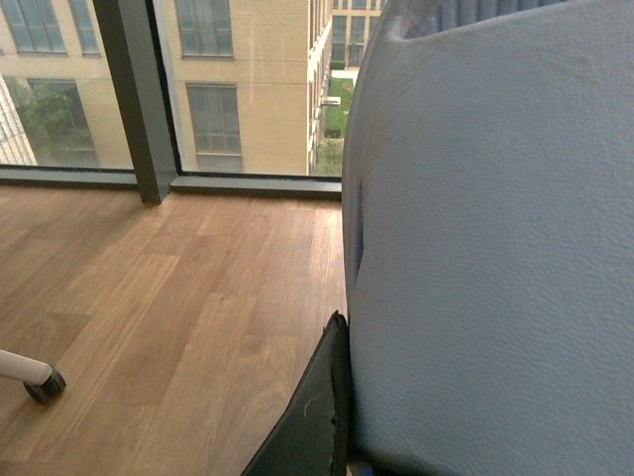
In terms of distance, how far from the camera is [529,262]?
61 mm

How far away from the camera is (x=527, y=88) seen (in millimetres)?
63

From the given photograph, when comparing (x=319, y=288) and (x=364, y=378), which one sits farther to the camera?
(x=319, y=288)

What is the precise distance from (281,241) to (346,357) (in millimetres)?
1020

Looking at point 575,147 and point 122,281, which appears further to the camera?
point 122,281

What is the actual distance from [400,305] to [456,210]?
1.9 centimetres

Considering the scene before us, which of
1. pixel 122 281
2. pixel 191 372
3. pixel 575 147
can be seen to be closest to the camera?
pixel 575 147

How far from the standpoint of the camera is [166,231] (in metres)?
1.132

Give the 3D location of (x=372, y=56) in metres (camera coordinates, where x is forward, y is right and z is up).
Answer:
(0.080, 0.011, 0.038)

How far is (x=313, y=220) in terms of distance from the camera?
118.9 cm

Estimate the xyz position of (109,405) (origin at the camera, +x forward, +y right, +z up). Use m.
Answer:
(0.661, -0.350, -0.272)

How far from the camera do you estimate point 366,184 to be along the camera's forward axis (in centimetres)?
8.0

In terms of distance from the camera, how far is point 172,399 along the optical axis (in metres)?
0.669

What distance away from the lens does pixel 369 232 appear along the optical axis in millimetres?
78

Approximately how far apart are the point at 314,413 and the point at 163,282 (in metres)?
0.940

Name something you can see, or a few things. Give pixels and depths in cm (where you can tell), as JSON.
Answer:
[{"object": "caster wheel", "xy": [45, 385], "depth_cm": 66.1}, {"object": "window", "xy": [249, 89]}]

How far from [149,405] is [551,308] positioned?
2.392 feet

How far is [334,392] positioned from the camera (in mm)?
66
